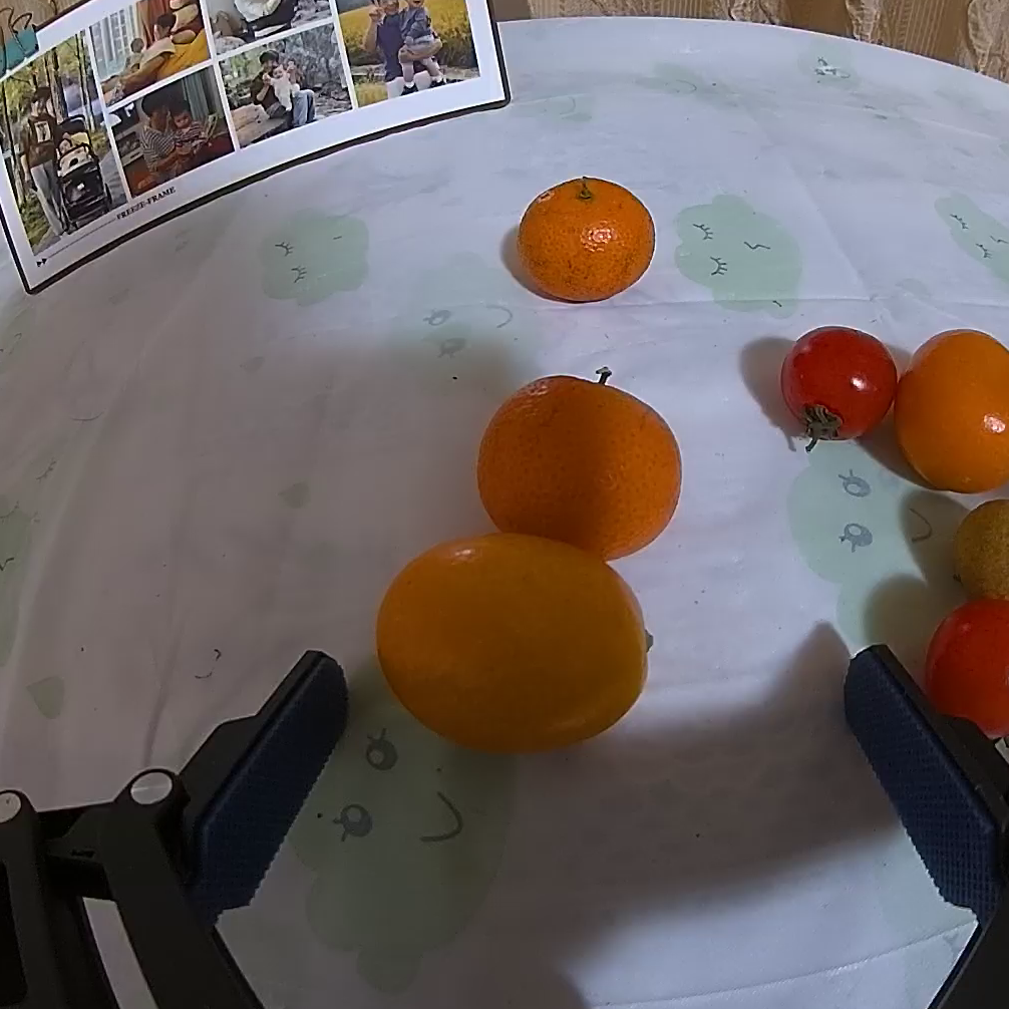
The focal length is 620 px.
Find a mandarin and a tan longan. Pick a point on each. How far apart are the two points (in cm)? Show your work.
Mandarin: at (580, 466), depth ~ 10.7 cm
Tan longan: at (1007, 559), depth ~ 10.6 cm
Gap in the image plane ~ 8.9 cm
Depth gap = 10.7 - 10.6 = 0.1 cm
Total distance = sqrt(gap in the image plane**2 + depth gap**2) = sqrt(8.9**2 + 0.1**2) = 8.9 cm
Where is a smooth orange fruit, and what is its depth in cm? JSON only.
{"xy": [511, 655], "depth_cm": 8.7}
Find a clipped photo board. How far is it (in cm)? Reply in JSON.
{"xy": [238, 78], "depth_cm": 22.2}
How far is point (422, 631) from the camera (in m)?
0.09
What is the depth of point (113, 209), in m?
0.23
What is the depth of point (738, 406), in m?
0.15
